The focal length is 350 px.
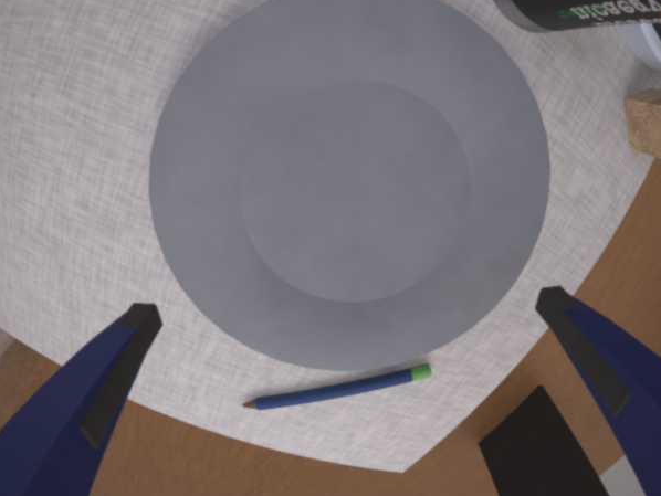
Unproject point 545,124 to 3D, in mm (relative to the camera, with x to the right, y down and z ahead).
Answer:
(116, -66, 155)

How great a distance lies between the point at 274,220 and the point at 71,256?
0.435ft

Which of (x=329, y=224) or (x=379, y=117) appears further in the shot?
(x=329, y=224)

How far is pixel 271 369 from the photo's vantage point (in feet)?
0.700

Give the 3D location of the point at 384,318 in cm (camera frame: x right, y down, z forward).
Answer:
(3.0, 3.9, 19.0)

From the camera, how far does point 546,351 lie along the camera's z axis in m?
1.450

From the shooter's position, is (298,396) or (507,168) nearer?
(507,168)

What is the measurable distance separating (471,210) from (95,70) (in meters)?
0.206

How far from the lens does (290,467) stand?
172.0 centimetres

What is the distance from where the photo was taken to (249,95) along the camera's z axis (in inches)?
5.33

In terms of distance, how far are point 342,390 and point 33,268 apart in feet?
0.735

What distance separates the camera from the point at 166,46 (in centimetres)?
13.0

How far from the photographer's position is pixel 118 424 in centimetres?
153.5

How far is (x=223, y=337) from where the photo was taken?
0.200 m

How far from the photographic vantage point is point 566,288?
20.2 centimetres

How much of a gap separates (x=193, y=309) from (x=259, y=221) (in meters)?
0.071
